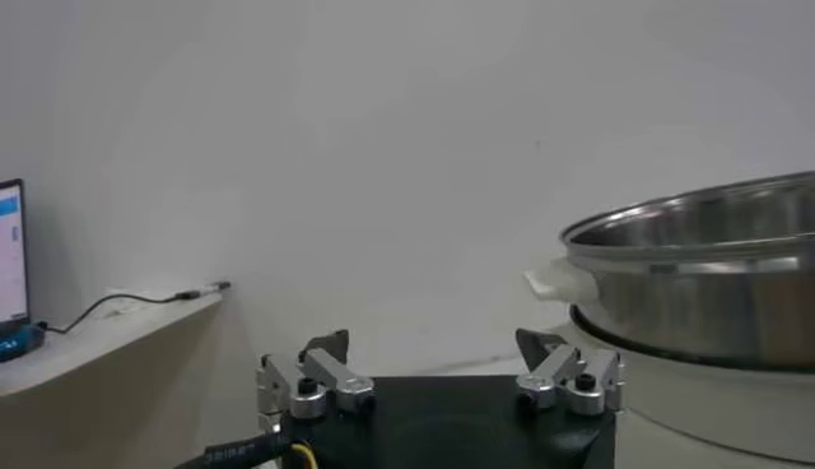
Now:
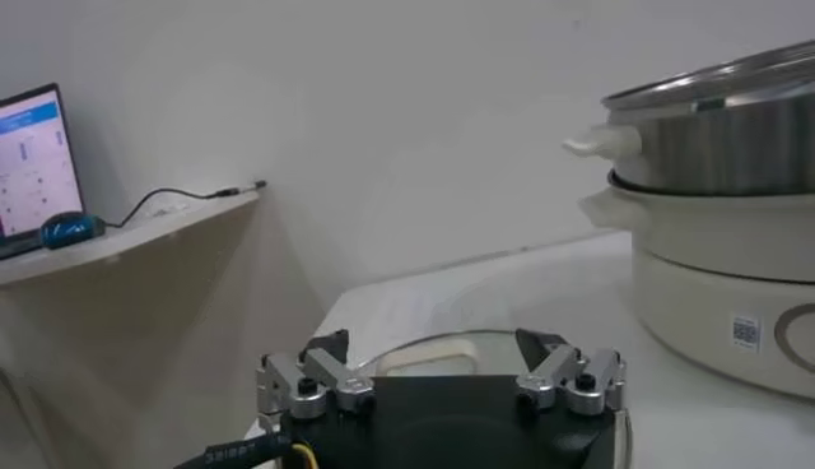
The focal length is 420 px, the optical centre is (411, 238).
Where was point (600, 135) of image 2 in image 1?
[559, 279]
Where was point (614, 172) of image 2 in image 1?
[576, 307]
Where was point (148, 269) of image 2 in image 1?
[93, 372]
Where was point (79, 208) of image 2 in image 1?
[24, 309]
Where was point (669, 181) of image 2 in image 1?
[628, 333]
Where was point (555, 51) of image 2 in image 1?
[520, 168]
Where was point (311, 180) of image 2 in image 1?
[277, 283]
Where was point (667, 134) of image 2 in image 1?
[623, 289]
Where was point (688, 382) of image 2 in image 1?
out of view
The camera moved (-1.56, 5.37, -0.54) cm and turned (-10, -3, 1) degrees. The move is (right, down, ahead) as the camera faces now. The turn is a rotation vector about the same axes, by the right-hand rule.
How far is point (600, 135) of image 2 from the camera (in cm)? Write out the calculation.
Same point in image 1: (559, 279)
Lens distortion: small
Corrected for the turn = (559, 279) rotated by (10, 3, -1) degrees = (584, 203)
Parallax in y = 203 - 135 = 68 px
Pixels from centre = 203 - 238 = -35 px
Depth = (focal length × move down - pixels from centre × move ahead) / parallax = (420 × 5.37 - (-35) × (-0.54)) / 68 = (2255.4 - 18.9) / 68 = 2236.5 / 68 = 32.9 cm
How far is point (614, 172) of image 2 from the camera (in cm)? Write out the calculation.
Same point in image 1: (576, 307)
Lens distortion: small
Corrected for the turn = (576, 307) rotated by (10, 3, -1) degrees = (600, 231)
Parallax in y = 231 - 172 = 59 px
Pixels from centre = 231 - 238 = -7 px
Depth = (focal length × move down - pixels from centre × move ahead) / parallax = (420 × 5.37 - (-7) × (-0.54)) / 59 = (2255.4 - 3.78) / 59 = 2251.62 / 59 = 38.2 cm
